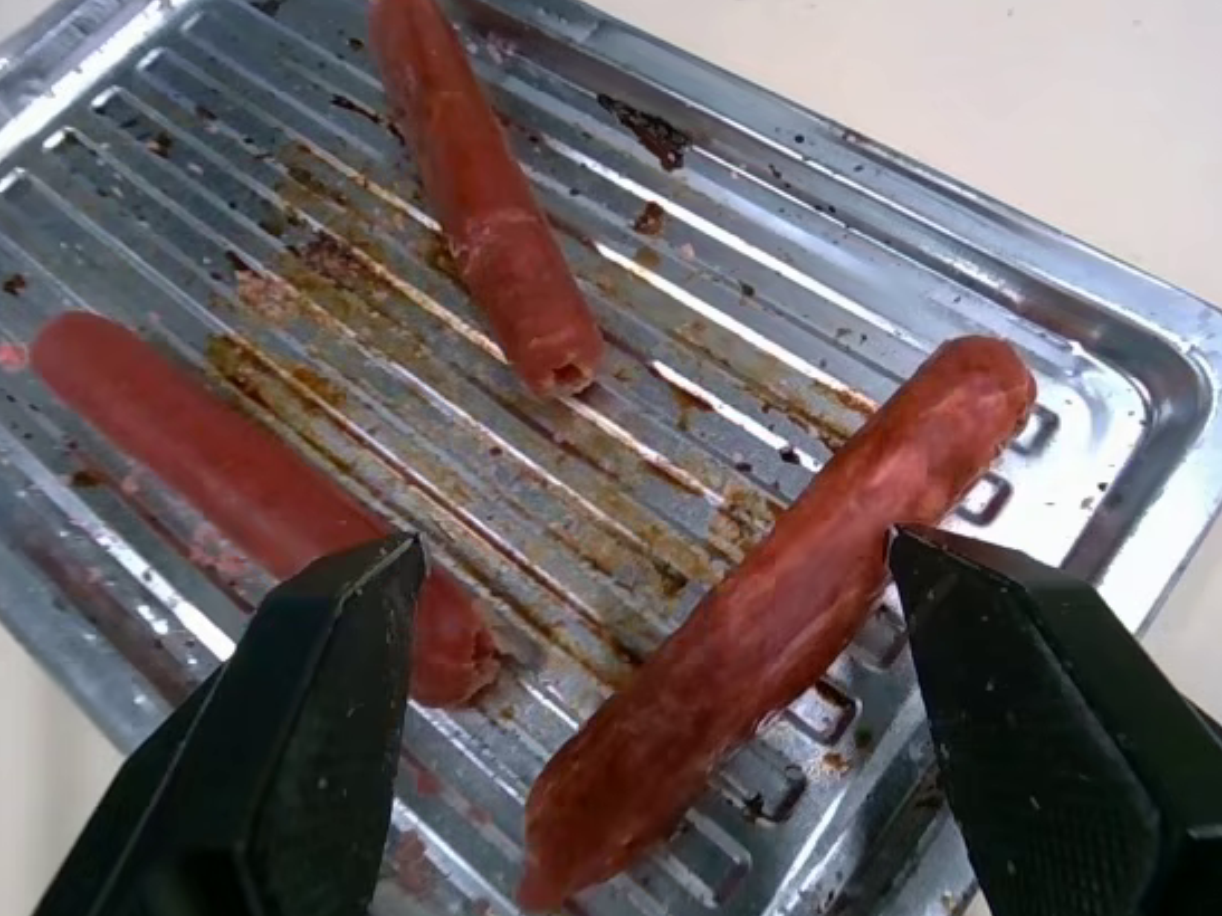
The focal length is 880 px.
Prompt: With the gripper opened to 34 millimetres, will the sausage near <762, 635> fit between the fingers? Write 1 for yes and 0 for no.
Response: 1

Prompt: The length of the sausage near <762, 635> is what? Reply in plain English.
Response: About 104 millimetres.

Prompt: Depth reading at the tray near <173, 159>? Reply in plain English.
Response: 185 millimetres from the camera.

